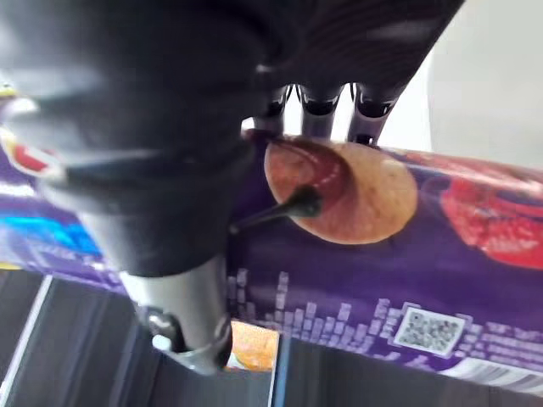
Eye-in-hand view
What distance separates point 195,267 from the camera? The camera is 0.067 m from point 195,267.
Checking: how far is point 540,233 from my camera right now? The depth is 0.076 m.
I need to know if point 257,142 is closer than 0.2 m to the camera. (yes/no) Yes
